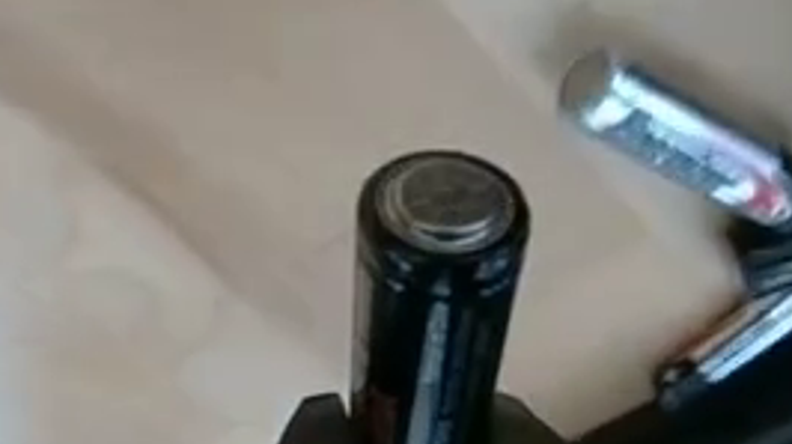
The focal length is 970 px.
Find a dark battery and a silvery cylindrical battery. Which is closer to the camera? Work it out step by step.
Dark battery: at (442, 204), depth ≈ 8.2 cm
Silvery cylindrical battery: at (626, 108), depth ≈ 14.5 cm
Depths: 8.2 < 14.5
Answer: dark battery
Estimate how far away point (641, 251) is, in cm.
17.9
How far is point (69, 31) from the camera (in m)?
0.143
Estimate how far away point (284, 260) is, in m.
0.177
